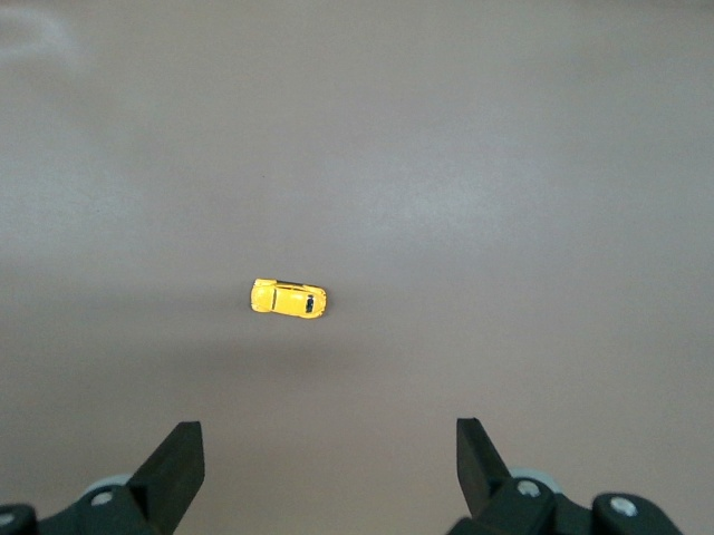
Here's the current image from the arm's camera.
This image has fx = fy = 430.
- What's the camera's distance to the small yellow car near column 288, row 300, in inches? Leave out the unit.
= 23.0
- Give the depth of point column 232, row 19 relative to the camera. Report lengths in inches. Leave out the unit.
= 23.6
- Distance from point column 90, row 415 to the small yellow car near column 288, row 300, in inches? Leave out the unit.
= 13.9
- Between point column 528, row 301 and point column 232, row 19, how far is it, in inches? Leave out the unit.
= 22.8
